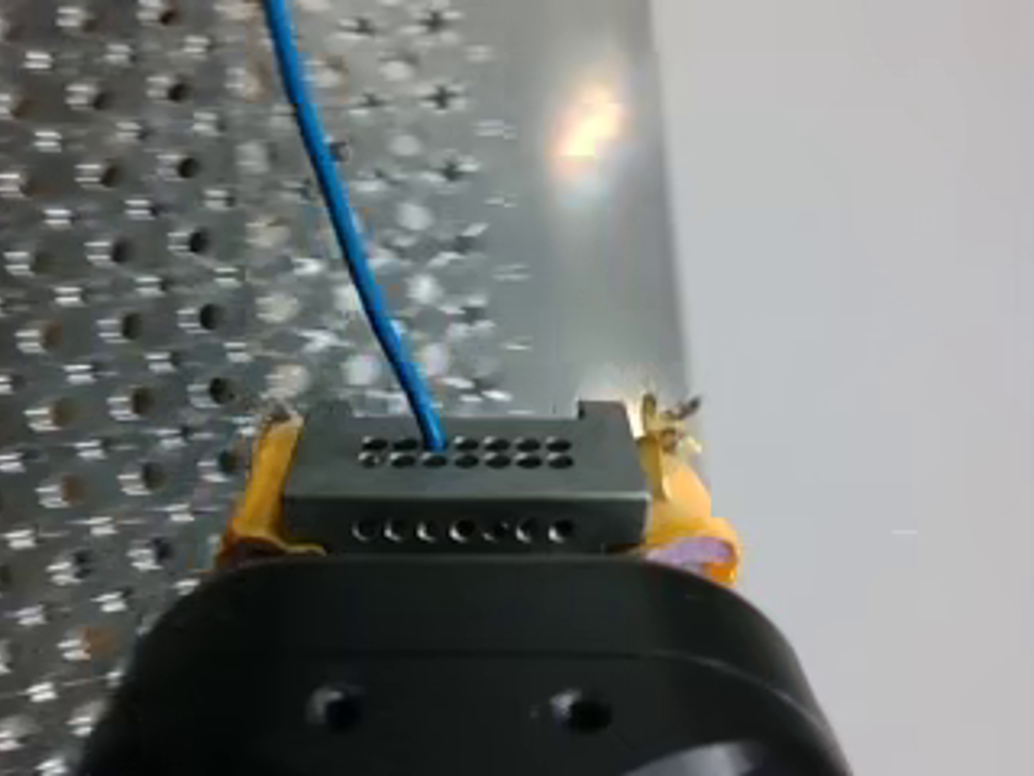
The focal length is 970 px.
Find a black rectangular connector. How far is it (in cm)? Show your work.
Pixel: (534, 483)
Edges: (289, 476), (641, 476)
Span in pixels = 641 - 289 = 352 px
Physical span ≈ 4.0 cm
Depth = focal length * physical span / span in pixels = 970 * 4.0 / 352 = 11.0 cm
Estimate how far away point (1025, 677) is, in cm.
33.1
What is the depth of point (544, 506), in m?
0.109
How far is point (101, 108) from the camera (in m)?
0.260
